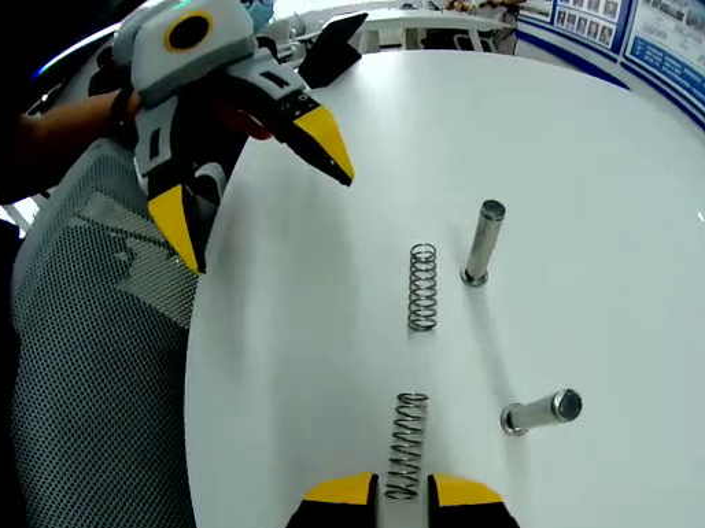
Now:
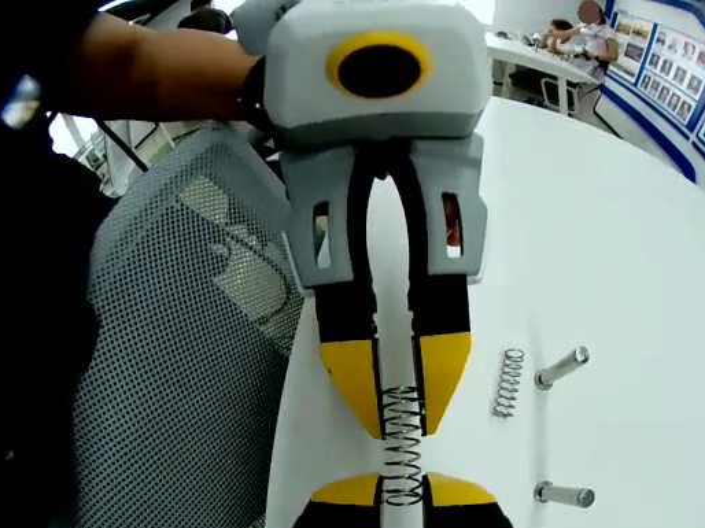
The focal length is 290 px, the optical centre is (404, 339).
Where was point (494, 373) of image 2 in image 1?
[404, 282]
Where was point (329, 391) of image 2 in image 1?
[229, 356]
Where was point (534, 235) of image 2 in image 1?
[435, 144]
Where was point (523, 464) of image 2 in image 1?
[475, 386]
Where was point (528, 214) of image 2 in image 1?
[427, 129]
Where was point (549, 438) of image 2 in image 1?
[502, 345]
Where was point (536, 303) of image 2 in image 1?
[447, 201]
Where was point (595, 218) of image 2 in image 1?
[508, 118]
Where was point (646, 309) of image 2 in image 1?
[592, 186]
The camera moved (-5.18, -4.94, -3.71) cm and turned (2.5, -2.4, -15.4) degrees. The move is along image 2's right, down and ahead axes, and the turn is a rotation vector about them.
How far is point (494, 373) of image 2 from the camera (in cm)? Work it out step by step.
Same point in image 1: (404, 282)
Lens distortion: small
Without the rotation = (404, 282) rotated by (-2.5, 2.4, 15.4) degrees = (429, 298)
Shift in y = 298 − 373 = -75 px
Pixels from centre = 298 − 339 = -41 px
Depth = (focal length × move down − pixels from centre × move ahead) ÷ shift = (290 × (-4.94) − (-41) × (-3.71)) ÷ (-75) = (-1432.6 − 152.11) ÷ (-75) = -1584.71 ÷ (-75) = 21.1 cm
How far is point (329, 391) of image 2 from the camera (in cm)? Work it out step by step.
Same point in image 1: (229, 356)
Lens distortion: too large to triangulate
Depth by eye ≈ 20.6 cm
